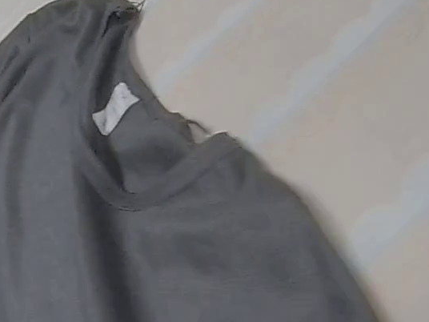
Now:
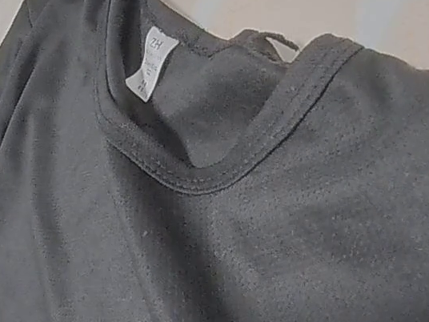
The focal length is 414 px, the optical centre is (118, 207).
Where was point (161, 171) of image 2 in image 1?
[103, 188]
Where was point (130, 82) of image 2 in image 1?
[97, 118]
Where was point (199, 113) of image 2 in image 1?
[137, 156]
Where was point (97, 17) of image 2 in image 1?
[84, 56]
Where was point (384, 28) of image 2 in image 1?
[259, 137]
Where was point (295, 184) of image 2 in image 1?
[181, 218]
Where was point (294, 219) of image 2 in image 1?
[175, 239]
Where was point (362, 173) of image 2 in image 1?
[218, 221]
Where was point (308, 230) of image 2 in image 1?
[181, 247]
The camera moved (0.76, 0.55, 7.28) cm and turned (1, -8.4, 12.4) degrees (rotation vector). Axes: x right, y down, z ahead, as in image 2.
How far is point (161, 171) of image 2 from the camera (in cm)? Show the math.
In image 1: (103, 188)
Lens distortion: small
Without the rotation = (103, 188) rotated by (-1, 8.4, -12.4) degrees = (160, 192)
Disparity in y = 192 - 171 = 21 px
Pixels from centre = 192 - 207 = -15 px
Depth = (focal length · move down - pixels from centre · move ahead) / disparity = (414 · 0.55 - (-15) · 7.28) / 21 = (227.7 - (-109.2)) / 21 = 336.9 / 21 = 16.0 cm
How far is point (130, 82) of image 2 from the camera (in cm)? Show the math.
In image 1: (97, 118)
Lens distortion: small
Without the rotation = (97, 118) rotated by (-1, 8.4, -12.4) degrees = (139, 126)
Disparity in y = 126 - 82 = 44 px
Pixels from centre = 126 - 207 = -81 px
Depth = (focal length · move down - pixels from centre · move ahead) / disparity = (414 · 0.55 - (-81) · 7.28) / 44 = (227.7 - (-589.68)) / 44 = 817.38 / 44 = 18.6 cm
